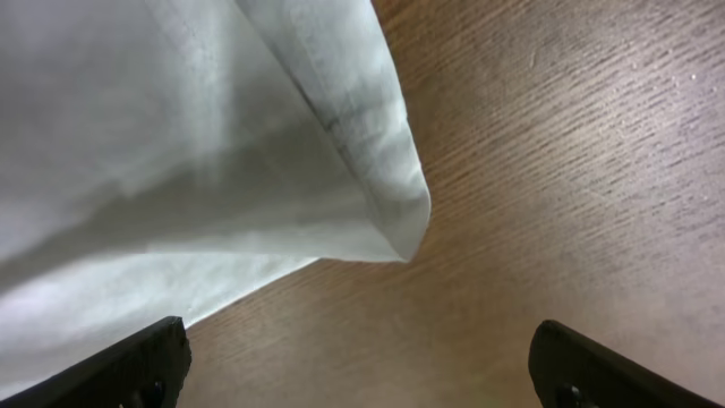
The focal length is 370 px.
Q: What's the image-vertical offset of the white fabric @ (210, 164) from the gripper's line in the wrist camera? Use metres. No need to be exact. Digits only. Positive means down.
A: -0.03
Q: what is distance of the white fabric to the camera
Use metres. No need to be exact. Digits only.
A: 0.12
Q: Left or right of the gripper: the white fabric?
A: left
